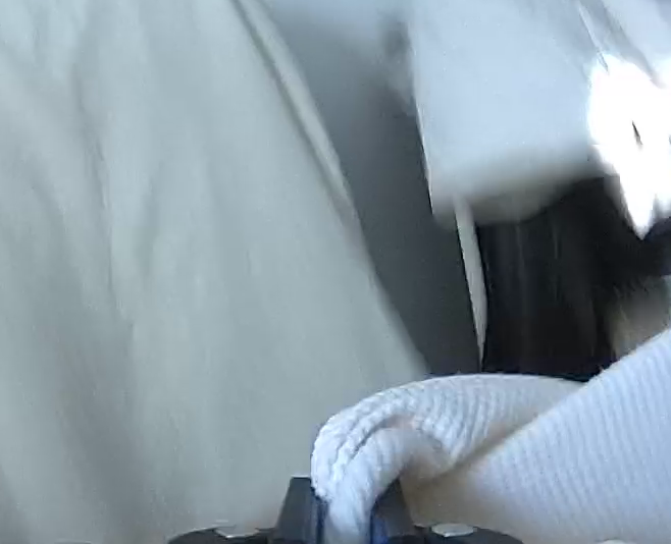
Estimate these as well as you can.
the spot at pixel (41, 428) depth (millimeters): 678
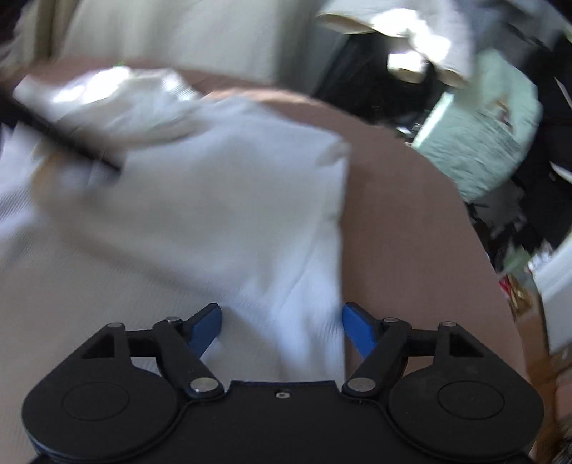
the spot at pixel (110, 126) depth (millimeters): 205
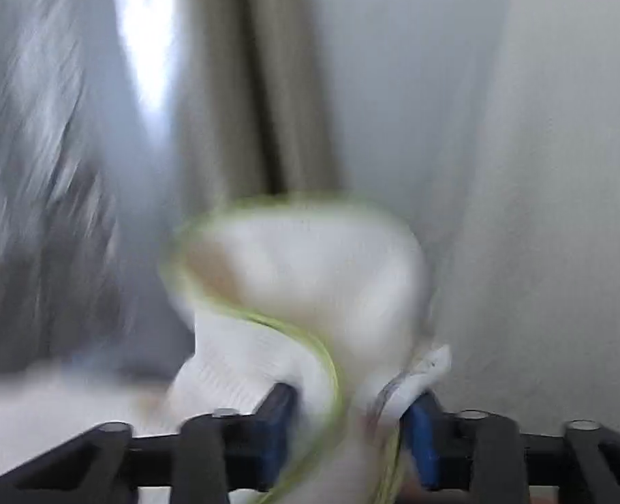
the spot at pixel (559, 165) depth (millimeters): 482
